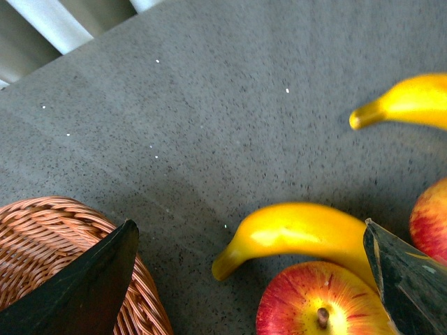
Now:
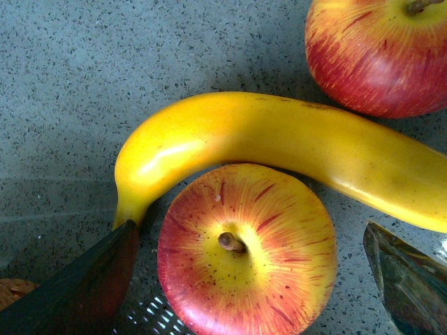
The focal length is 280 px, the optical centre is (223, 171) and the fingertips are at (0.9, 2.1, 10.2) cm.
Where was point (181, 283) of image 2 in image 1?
[282, 326]
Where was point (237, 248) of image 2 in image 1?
[326, 323]
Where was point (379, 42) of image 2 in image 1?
out of view
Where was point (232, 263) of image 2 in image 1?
[316, 331]
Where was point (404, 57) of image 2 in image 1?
out of view
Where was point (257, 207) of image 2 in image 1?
[352, 303]
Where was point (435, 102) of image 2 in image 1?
out of view
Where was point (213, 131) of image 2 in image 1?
[329, 236]
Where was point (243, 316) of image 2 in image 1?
out of view
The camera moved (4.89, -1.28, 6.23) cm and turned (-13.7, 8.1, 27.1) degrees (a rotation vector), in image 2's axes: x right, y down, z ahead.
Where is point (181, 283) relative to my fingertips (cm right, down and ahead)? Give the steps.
Same point in image 1: (282, 326)
Lens distortion: small
Corrected for the turn = (282, 326) rotated by (13.7, -8.1, -27.1) degrees = (282, 217)
Disparity in x = 282 − 181 = 101 px
Pixels from centre = 282 − 223 = 59 px
Depth = (focal length × move right − pixels from centre × move ahead) ÷ disparity = (280 × 4.89 − 59 × 6.23) ÷ 101 = (1369.2 − 367.57) ÷ 101 = 1001.63 ÷ 101 = 9.9 cm
Right of the camera = (x − centre x) × depth ÷ focal length = (181 − 223) × 9.9 ÷ 280 = -1.5 cm
Down from the camera = (y − centre y) × depth ÷ focal length = (283 − 171) × 9.9 ÷ 280 = 4.0 cm
Offset = (right, down, depth) − fingertips = (-1.5, 4.0, 9.9) − (0.9, 2.1, 10.2) = (-2.4, 1.9, -0.3) cm
Is that point where the fingertips would close? maybe
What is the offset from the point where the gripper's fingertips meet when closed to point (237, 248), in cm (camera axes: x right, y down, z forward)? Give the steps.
Same point in image 1: (326, 323)
Lens distortion: small
Corrected for the turn = (326, 323) rotated by (13.7, -8.1, -27.1) degrees = (314, 196)
Disparity in x = 314 − 237 = 77 px
Pixels from centre = 314 − 223 = 91 px
Depth = (focal length × move right − pixels from centre × move ahead) ÷ disparity = (280 × 4.89 − 91 × 6.23) ÷ 77 = (1369.2 − 566.93) ÷ 77 = 802.27 ÷ 77 = 10.4 cm
Right of the camera = (x − centre x) × depth ÷ focal length = (237 − 223) × 10.4 ÷ 280 = 0.5 cm
Down from the camera = (y − centre y) × depth ÷ focal length = (248 − 171) × 10.4 ÷ 280 = 2.9 cm
Offset = (right, down, depth) − fingertips = (0.5, 2.9, 10.4) − (0.9, 2.1, 10.2) = (-0.4, 0.8, 0.2) cm
Is that point where the fingertips would close? yes
